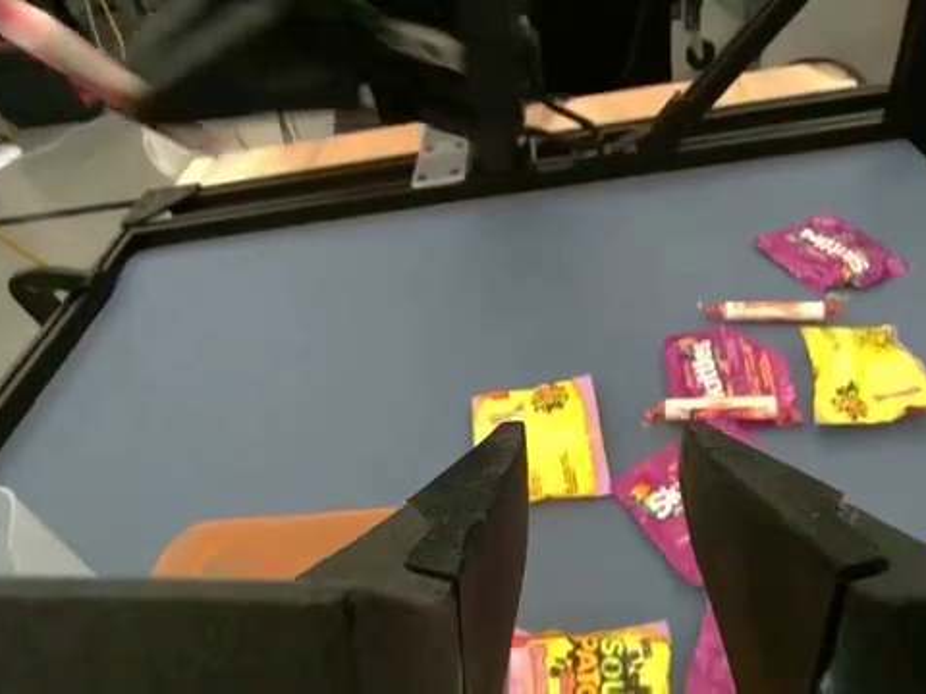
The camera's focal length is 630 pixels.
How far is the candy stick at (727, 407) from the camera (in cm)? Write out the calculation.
Actual span ≈ 7.2 cm
Endpoints: (648, 411), (776, 406)
Apparent span = sqrt((776 - 648)^2 + (411 - 406)^2) = 128 px
Distance = focal length * actual span / apparent span = 630 * 7.2 / 128 = 35.4 cm
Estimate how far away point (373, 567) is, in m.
0.06
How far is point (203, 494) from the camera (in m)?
0.39
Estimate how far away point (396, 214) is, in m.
0.58
